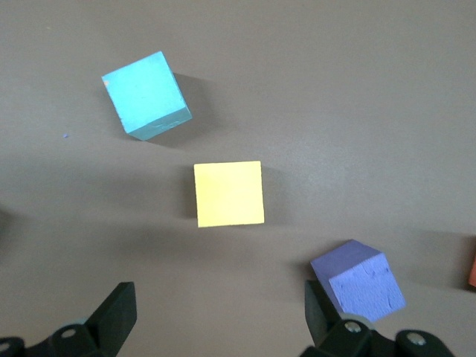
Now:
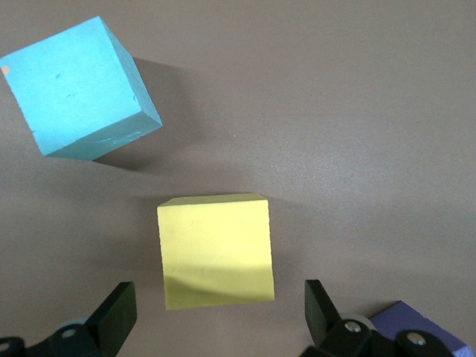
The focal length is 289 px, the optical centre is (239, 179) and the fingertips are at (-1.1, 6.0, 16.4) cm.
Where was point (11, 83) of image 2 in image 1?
[109, 90]
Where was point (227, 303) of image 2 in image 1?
[235, 223]
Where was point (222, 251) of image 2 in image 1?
[232, 191]
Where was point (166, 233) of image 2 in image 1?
[199, 179]
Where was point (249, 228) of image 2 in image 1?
[249, 178]
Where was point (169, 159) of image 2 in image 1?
[196, 140]
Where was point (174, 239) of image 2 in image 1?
[204, 184]
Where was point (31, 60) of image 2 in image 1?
[121, 77]
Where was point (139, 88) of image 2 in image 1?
[180, 93]
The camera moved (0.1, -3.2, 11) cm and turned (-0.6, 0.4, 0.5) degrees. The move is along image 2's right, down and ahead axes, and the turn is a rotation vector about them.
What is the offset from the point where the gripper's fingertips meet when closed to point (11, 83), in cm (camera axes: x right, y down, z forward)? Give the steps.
Same point in image 1: (109, 90)
Lens distortion: small
Corrected for the turn = (109, 90) rotated by (0.6, -0.4, -0.5) degrees = (105, 88)
Parallax in x = 105 - 11 = 94 px
Pixels from centre = 105 - 239 = -134 px
Depth = (focal length × move right - pixels from centre × move ahead) / parallax = (289 × 0.1 - (-134) × 11) / 94 = (28.9 - (-1474)) / 94 = 1502.9 / 94 = 16.0 cm
Right of the camera ≈ -12.8 cm
Down from the camera ≈ -5.4 cm
From the fingertips = (right, down, depth) - fingertips = (-12.8, -5.4, 16.0) - (-1.1, 6.0, 16.4) = (-11.7, -11.4, -0.4) cm
Between the fingers? no
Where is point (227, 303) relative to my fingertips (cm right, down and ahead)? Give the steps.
Same point in image 1: (235, 223)
Lens distortion: small
Corrected for the turn = (235, 223) rotated by (0.6, -0.4, -0.5) degrees = (233, 220)
Parallax in y = 220 - 303 = -83 px
Pixels from centre = 220 - 179 = 41 px
Depth = (focal length × move down - pixels from centre × move ahead) / parallax = (289 × (-3.2) - 41 × 11) / (-83) = (-924.8 - 451) / (-83) = -1375.8 / (-83) = 16.6 cm
Right of the camera = (x - centre x) × depth / focal length = (227 - 239) × 16.6 / 289 = -0.7 cm
Down from the camera = (y - centre y) × depth / focal length = (303 - 179) × 16.6 / 289 = 7.1 cm
From the fingertips = (right, down, depth) - fingertips = (-0.7, 7.1, 16.6) - (-1.1, 6.0, 16.4) = (0.4, 1.1, 0.2) cm
Between the fingers? maybe
